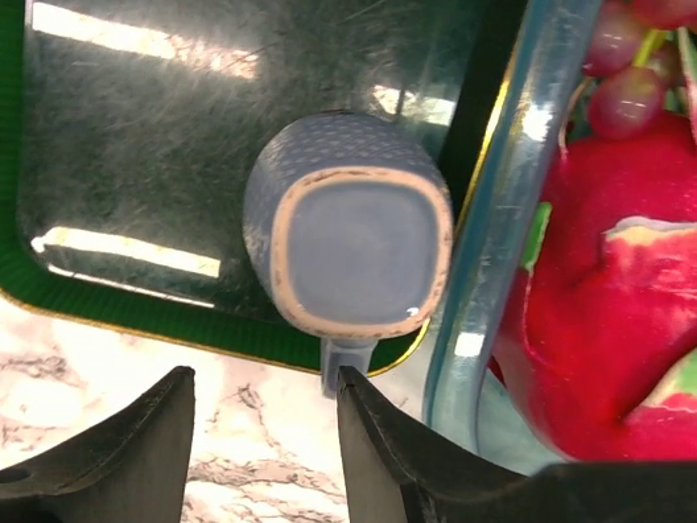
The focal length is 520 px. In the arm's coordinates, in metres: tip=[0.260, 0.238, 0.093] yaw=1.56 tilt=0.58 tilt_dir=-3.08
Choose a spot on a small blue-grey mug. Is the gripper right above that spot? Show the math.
Small blue-grey mug: pixel (349, 229)
Where the gripper would land: (280, 308)
Error right in the image ≈ 0.023 m
Error up in the image ≈ 0.045 m
Image right, in the arm's axes = (cos(yaw), sin(yaw)) = (cos(1.56), sin(1.56)) = (0.011, 1.000)
Image up, in the arm's axes = (-sin(yaw), cos(yaw)) = (-1.000, 0.011)
Move = error right × image right + error up × image up = 0.023 × (0.011, 1.000) + 0.045 × (-1.000, 0.011) = (-0.045, 0.023) m
New position = tip + move = (0.260, 0.238) + (-0.045, 0.023) = (0.215, 0.261) m
Distance to move = √((-0.045)² + 0.023²) = 0.051 m
Lined up (within 0.02 m)? 0.051 ≥ 0.02, so no
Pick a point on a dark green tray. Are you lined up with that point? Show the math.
Dark green tray: pixel (428, 38)
Where the gripper would land: (280, 308)
Error right in the image ≈ 0.056 m
Error up in the image ≈ 0.102 m
Image right, in the arm's axes = (cos(yaw), sin(yaw)) = (cos(1.56), sin(1.56)) = (0.011, 1.000)
Image up, in the arm's axes = (-sin(yaw), cos(yaw)) = (-1.000, 0.011)
Move = error right × image right + error up × image up = 0.056 × (0.011, 1.000) + 0.102 × (-1.000, 0.011) = (-0.101, 0.057) m
New position = tip + move = (0.260, 0.238) + (-0.101, 0.057) = (0.159, 0.295) m
Distance to move = √((-0.101)² + 0.057²) = 0.116 m
Lined up (within 0.02 m)? 0.116 ≥ 0.02, so no
